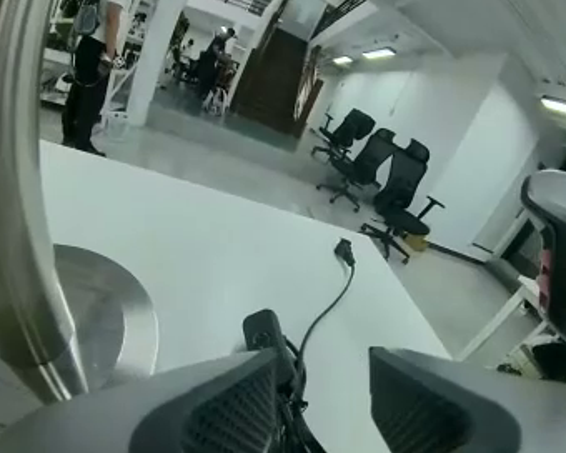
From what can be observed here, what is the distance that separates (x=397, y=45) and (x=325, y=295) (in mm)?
5307

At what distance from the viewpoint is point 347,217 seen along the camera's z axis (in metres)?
2.931

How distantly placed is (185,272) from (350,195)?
330.1cm

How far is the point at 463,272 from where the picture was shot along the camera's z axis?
294.3 centimetres

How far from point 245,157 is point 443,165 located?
2.638 m

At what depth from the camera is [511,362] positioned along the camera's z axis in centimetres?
132.2

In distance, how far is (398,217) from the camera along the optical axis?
229.1 centimetres

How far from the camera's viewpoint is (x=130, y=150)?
2.319 meters

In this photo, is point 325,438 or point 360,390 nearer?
point 325,438

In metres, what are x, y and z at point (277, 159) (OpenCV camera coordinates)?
(-0.094, -0.957, 3.515)

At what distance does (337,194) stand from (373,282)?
305.9 cm

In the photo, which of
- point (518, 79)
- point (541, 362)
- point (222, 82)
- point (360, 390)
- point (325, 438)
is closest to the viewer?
point (325, 438)

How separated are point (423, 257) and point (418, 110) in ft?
7.425

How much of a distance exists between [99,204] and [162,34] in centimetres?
335.0

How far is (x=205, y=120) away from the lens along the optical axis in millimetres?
3291

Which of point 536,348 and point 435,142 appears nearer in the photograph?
point 536,348

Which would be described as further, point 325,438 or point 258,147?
point 258,147

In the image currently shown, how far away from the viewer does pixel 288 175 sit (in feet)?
11.330

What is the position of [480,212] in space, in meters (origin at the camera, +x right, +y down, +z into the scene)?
(2.936, -0.224, 3.062)

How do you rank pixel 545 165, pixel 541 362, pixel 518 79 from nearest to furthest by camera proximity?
1. pixel 541 362
2. pixel 518 79
3. pixel 545 165

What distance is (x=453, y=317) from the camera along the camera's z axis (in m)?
1.885

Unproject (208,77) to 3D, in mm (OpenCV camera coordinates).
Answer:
(-1455, -2782, 4333)

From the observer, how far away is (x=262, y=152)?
3452 millimetres
